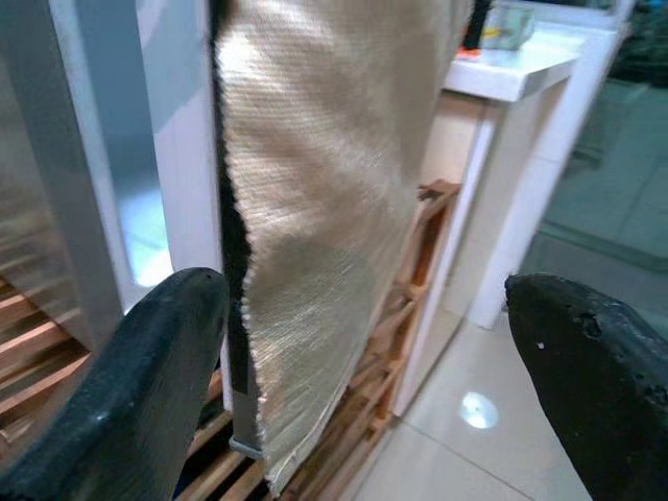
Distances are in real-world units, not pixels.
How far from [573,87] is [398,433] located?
2.837 ft

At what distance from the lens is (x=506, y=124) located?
63.8 centimetres

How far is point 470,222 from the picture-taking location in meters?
0.707

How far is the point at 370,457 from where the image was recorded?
91.7 cm

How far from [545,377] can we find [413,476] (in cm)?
94.0

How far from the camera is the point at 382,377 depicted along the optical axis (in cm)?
80.3

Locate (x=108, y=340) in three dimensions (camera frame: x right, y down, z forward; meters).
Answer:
(-0.036, 0.015, 0.066)

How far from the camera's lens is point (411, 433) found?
967 mm

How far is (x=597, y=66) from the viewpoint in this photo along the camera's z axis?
89.8cm

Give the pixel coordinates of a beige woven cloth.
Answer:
(324, 208)

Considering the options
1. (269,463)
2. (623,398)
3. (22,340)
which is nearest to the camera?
(623,398)

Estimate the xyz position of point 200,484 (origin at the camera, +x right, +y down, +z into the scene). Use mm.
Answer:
(-120, 215, 378)

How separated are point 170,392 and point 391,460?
96.9cm

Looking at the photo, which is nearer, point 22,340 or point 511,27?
point 22,340

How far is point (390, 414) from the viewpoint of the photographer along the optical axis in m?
0.894

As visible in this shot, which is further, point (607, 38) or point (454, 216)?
point (607, 38)

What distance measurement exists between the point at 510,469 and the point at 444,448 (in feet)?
0.479

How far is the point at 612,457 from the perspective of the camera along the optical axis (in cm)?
6.8
